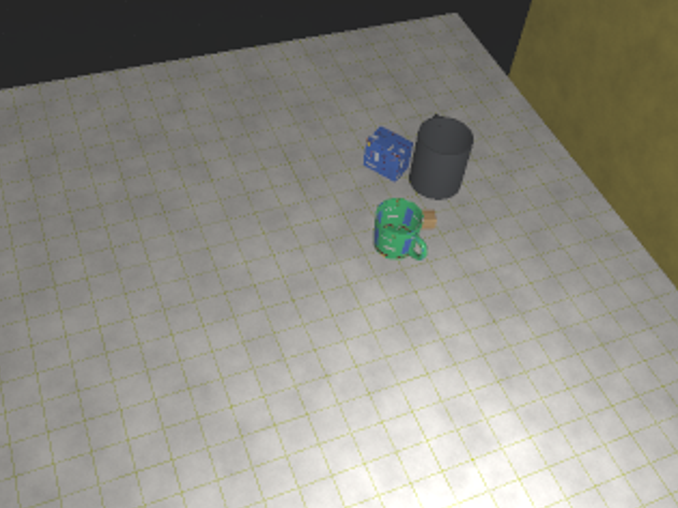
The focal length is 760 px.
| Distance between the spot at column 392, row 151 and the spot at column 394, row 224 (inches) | 4.7 |
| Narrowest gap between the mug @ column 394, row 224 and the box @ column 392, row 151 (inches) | 3.7 |
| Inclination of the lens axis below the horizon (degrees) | 51 |
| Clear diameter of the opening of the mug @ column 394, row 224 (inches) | 2.7 |
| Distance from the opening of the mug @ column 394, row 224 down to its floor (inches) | 2.3 |
